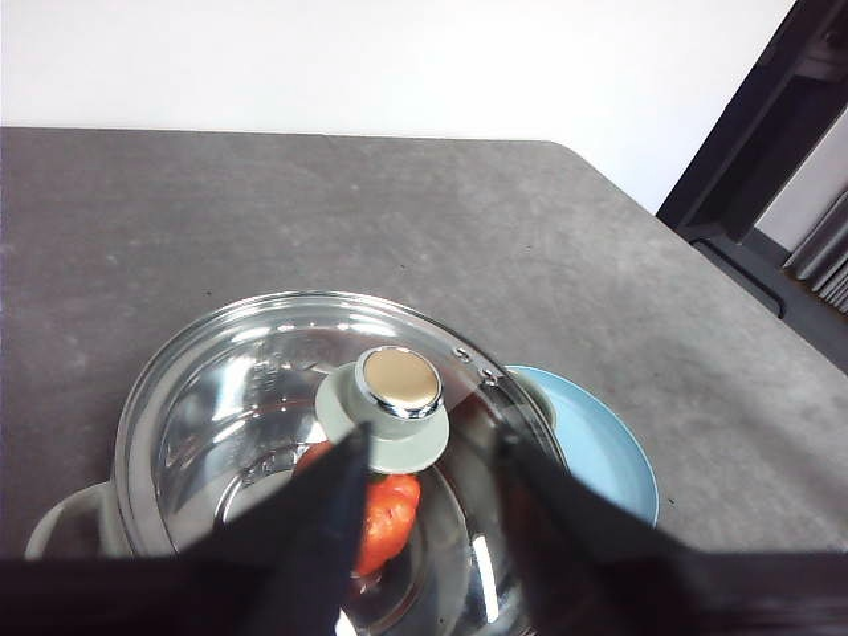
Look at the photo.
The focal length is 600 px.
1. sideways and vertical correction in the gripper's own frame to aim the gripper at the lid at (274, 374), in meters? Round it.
0.10 m left, 0.10 m down.
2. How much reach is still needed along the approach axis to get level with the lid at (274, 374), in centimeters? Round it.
About 24 cm.
